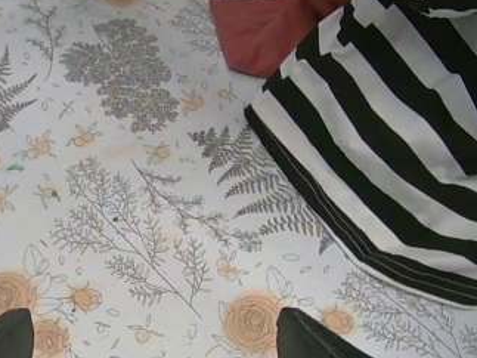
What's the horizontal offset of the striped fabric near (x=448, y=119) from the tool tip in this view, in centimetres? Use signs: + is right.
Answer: 20.2
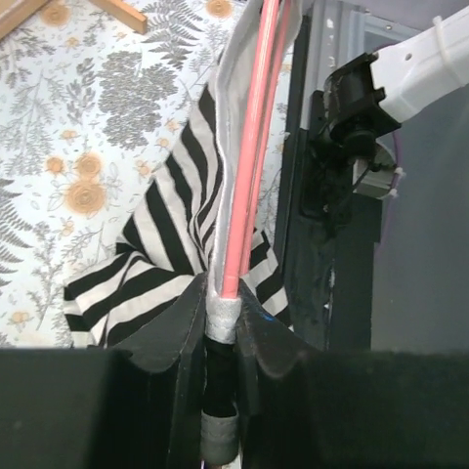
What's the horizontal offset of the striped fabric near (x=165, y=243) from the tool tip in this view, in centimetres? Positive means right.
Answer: -6.2
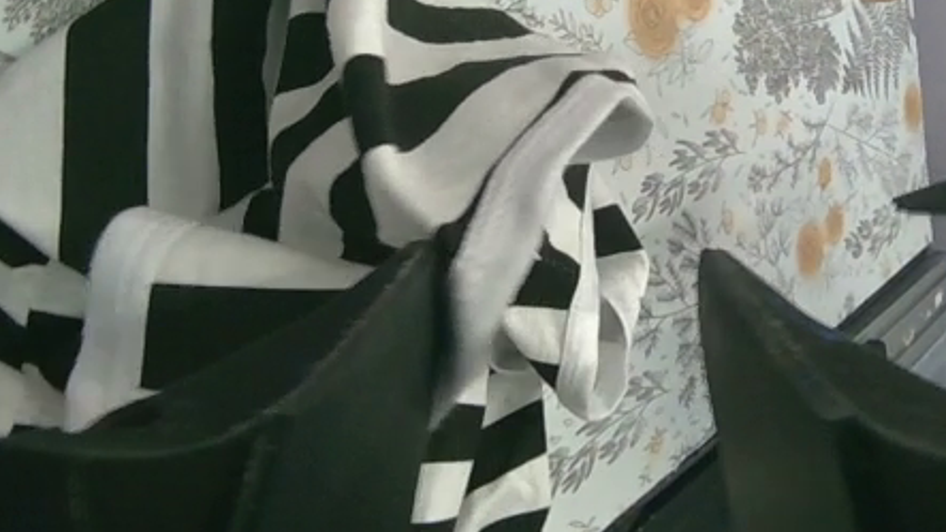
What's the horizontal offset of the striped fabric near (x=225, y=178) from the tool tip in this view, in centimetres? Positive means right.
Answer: -9.8
